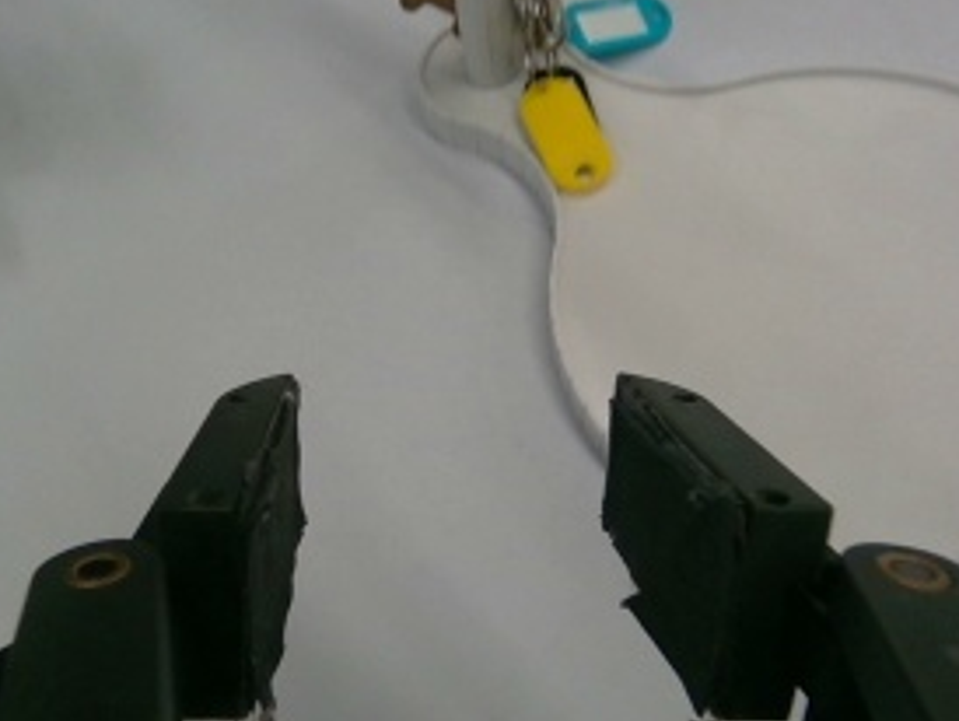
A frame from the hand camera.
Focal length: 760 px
the yellow tag at pixel (565,134) breadth: 22 mm.
depth to the yellow tag at pixel (565,134): 266 mm.
